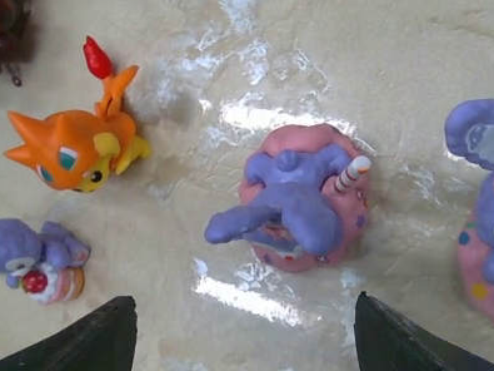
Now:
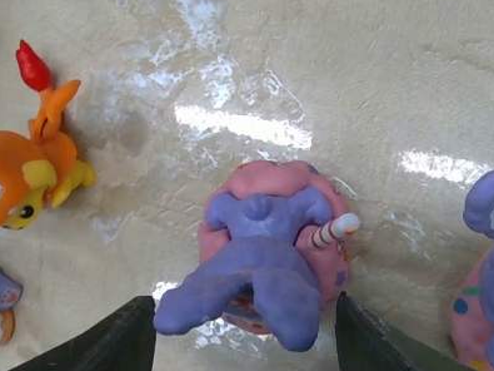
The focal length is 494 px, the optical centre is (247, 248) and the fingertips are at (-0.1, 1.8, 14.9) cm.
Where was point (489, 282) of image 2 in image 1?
[480, 208]
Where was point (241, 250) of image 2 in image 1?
[274, 191]
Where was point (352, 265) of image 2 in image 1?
[371, 212]
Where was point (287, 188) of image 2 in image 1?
[313, 145]
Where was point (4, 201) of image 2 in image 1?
[79, 166]
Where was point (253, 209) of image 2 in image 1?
[284, 162]
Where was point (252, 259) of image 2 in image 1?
[282, 197]
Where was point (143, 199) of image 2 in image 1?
[191, 167]
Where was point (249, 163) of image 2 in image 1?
[281, 128]
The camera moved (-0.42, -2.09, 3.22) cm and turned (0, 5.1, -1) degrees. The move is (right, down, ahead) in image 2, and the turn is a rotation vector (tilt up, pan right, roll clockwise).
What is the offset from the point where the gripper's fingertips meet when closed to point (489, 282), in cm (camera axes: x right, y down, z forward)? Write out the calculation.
In image 1: (480, 208)
Lens distortion: small
With the camera's turn undone = (480, 208) rotated by (0, -5.1, 1) degrees = (429, 213)
Parallax in y = 213 - 282 = -69 px
Pixels from centre = 213 - 248 = -35 px
Depth = (focal length * move down - pixels from centre * move ahead) / parallax = (494 * (-2.09) - (-35) * 3.22) / (-69) = (-1032.46 - (-112.7)) / (-69) = -919.76 / (-69) = 13.3 cm
Right of the camera = (x - centre x) * depth / focal length = (489 - 247) * 13.3 / 494 = 6.5 cm
Down from the camera = (y - centre y) * depth / focal length = (282 - 248) * 13.3 / 494 = 0.9 cm
Offset = (right, down, depth) - fingertips = (6.5, 0.9, 13.3) - (-0.1, 1.8, 14.9) = (6.6, -0.9, -1.6) cm
Would the fingertips close on that exact spot? no
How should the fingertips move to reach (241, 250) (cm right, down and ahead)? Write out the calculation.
In image 1: (274, 191)
Lens distortion: small
With the camera's turn undone = (274, 191) rotated by (0, -5.1, 1) degrees = (231, 191)
Parallax in y = 191 - 250 = -59 px
Pixels from centre = 191 - 248 = -57 px
Depth = (focal length * move down - pixels from centre * move ahead) / parallax = (494 * (-2.09) - (-57) * 3.22) / (-59) = (-1032.46 - (-183.54)) / (-59) = -848.92 / (-59) = 14.4 cm
Right of the camera = (x - centre x) * depth / focal length = (241 - 247) * 14.4 / 494 = -0.2 cm
Down from the camera = (y - centre y) * depth / focal length = (250 - 248) * 14.4 / 494 = 0.1 cm
Offset = (right, down, depth) - fingertips = (-0.2, 0.1, 14.4) - (-0.1, 1.8, 14.9) = (-0.1, -1.7, -0.5) cm
Would the fingertips close on that exact spot? maybe
